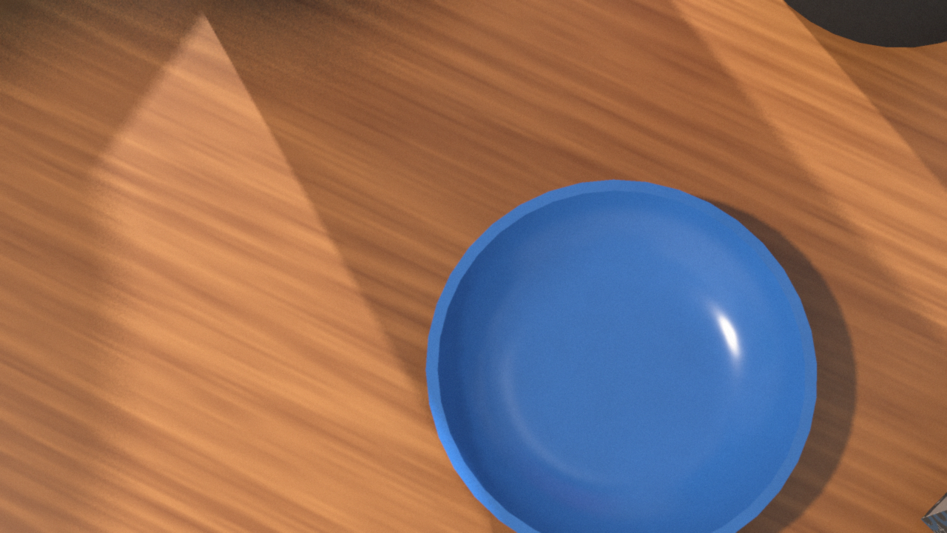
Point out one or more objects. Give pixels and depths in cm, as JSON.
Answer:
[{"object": "bowl", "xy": [621, 365], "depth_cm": 42.9}]

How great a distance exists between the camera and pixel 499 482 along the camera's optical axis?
1.348ft

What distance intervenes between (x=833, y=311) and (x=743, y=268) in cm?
3.2

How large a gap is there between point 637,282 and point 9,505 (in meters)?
0.174

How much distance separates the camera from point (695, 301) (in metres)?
0.433

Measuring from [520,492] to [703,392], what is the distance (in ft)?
0.186

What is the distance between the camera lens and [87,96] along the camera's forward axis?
0.448m

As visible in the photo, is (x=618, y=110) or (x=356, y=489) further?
(x=618, y=110)

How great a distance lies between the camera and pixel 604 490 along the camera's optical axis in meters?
0.420

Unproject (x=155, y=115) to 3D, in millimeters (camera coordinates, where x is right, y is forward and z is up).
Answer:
(-87, 447, 42)

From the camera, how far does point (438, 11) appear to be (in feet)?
1.500

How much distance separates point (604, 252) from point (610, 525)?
73 mm

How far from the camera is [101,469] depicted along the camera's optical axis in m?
0.422

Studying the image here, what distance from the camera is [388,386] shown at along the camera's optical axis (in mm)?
430

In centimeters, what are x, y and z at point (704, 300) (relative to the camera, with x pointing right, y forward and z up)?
(6.2, 43.3, -0.9)

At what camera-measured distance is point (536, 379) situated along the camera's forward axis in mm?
428
